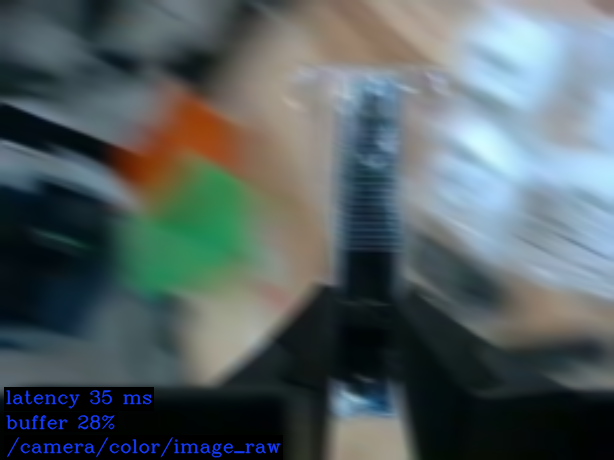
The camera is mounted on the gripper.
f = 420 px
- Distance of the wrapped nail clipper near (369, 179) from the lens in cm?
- 9 cm
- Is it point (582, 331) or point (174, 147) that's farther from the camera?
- point (174, 147)
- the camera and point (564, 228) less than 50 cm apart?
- yes
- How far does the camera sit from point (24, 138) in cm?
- 55 cm
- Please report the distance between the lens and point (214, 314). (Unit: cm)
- 47 cm
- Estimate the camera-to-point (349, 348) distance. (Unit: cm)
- 10 cm
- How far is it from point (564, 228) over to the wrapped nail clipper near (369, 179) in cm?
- 21 cm
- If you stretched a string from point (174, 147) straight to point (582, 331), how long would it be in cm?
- 48 cm
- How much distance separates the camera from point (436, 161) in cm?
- 31 cm
